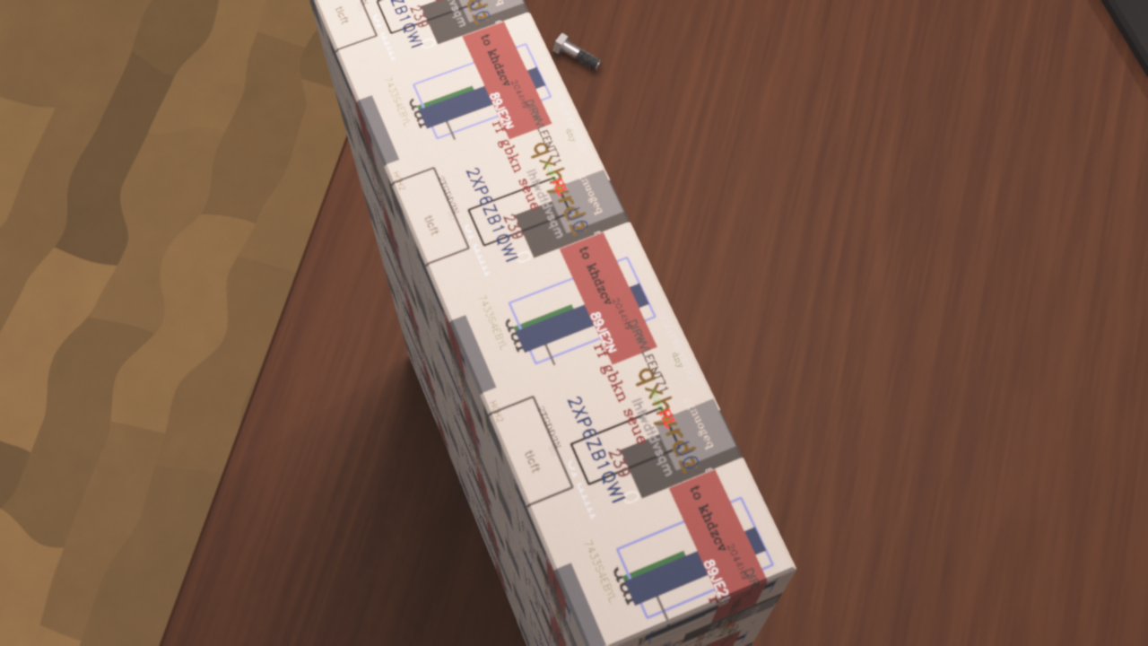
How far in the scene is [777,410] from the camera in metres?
0.677

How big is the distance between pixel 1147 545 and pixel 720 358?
19.6 centimetres

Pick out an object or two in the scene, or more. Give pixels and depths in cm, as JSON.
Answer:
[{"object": "bolt", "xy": [576, 52], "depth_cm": 73.5}]

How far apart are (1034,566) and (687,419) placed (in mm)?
339

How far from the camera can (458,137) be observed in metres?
0.394

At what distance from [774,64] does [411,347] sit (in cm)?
23.7

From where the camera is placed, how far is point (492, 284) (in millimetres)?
379

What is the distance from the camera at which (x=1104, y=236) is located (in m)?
0.708

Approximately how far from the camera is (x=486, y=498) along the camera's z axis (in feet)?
1.680

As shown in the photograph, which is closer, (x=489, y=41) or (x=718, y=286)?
(x=489, y=41)

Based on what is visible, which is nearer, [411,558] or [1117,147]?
[411,558]

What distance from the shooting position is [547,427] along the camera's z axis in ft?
1.199

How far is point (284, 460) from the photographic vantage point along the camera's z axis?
66.8cm

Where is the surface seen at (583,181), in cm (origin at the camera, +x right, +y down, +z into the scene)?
(0.2, -3.5, 38.9)

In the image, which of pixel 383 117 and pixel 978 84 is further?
pixel 978 84

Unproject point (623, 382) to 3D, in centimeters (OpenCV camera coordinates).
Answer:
(1.2, 1.4, 37.0)

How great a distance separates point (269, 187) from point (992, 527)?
93.5cm

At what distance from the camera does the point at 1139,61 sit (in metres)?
0.739
